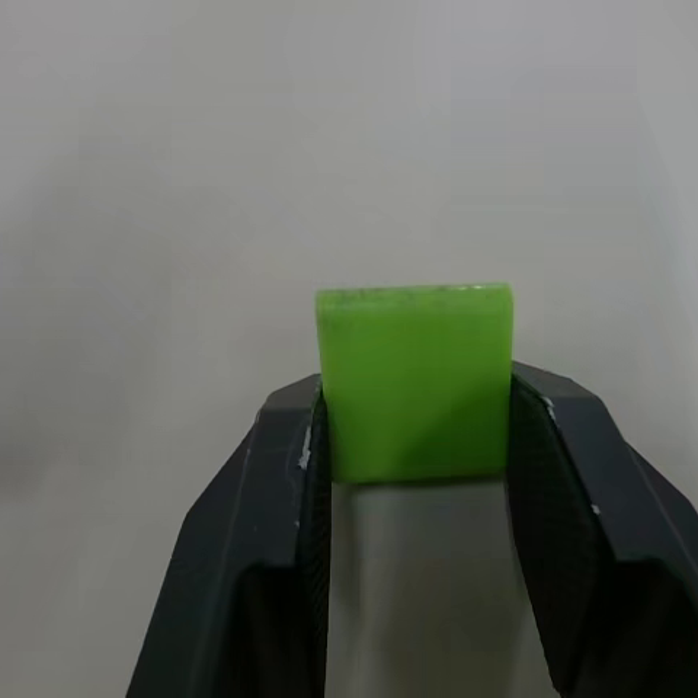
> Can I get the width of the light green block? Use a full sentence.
In reality, the light green block is 0.028m wide.
